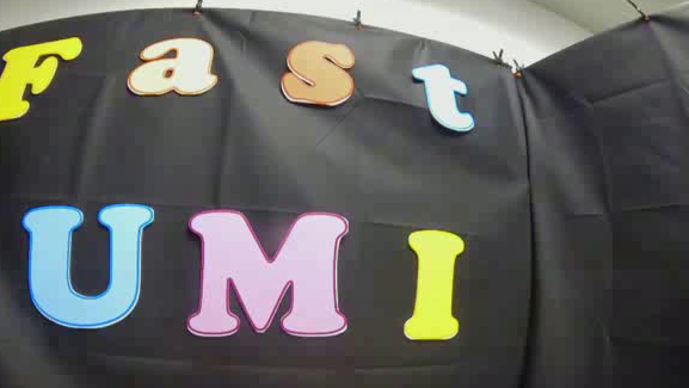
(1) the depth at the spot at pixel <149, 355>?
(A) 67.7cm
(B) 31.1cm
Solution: (A) 67.7cm
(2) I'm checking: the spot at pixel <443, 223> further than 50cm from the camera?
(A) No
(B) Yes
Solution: (B) Yes
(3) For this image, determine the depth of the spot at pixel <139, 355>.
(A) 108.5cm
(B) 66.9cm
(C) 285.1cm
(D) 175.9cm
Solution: (B) 66.9cm
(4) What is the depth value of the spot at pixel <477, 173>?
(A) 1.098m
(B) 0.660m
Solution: (A) 1.098m
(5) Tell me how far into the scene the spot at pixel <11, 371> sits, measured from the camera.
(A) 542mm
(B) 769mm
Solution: (A) 542mm
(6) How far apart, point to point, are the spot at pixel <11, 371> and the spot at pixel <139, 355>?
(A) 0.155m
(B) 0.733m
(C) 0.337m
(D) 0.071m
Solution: (C) 0.337m
